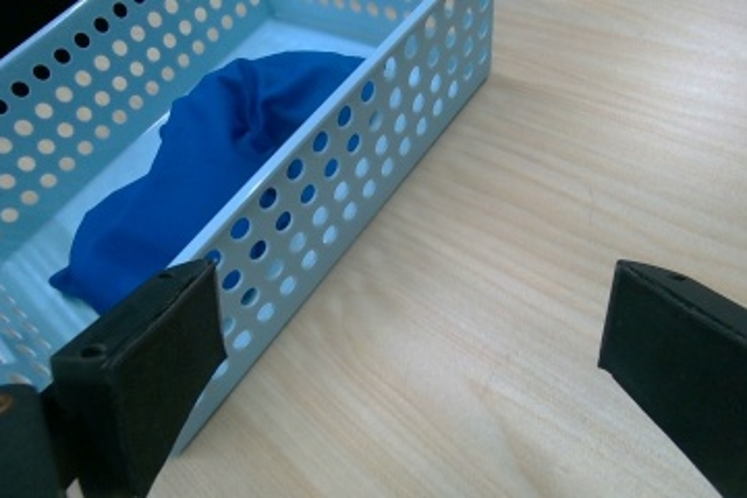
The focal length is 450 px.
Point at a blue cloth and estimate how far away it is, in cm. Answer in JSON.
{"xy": [235, 119], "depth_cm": 23.8}
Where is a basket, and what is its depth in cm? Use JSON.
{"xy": [44, 133], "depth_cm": 27.0}
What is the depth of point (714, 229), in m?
0.19
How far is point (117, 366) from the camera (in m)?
0.06
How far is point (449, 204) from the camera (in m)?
0.23
